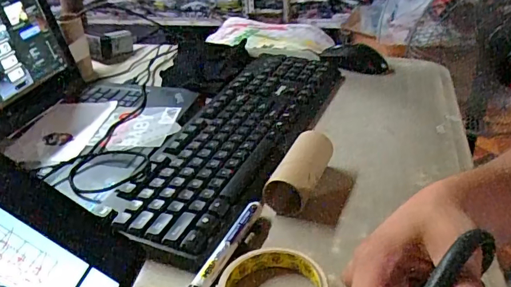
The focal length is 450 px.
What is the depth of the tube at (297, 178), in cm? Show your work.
Endpoints: (323, 133), (275, 212)
True span ≈ 9.8 cm
Apparent span = sqrt((323 - 275)^2 + (212 - 133)^2) = 92 px
Depth = focal length * true span / apparent span = 450 * 9.8 / 92 = 47.9 cm
